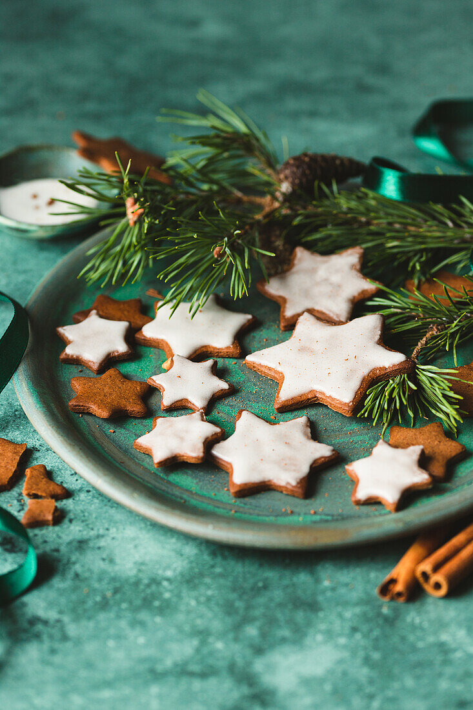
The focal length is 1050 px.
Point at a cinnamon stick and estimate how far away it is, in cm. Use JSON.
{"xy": [408, 566], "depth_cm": 48.7}
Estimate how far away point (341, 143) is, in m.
0.78
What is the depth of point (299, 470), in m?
0.51
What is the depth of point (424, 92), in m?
0.85
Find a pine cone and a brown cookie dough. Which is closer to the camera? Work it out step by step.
Pine cone: pixel (316, 171), depth: about 63.3 cm
Brown cookie dough: pixel (110, 395), depth: about 55.0 cm
Depths: 55.0 < 63.3
Answer: brown cookie dough
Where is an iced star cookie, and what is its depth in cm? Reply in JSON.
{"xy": [329, 363], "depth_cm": 54.9}
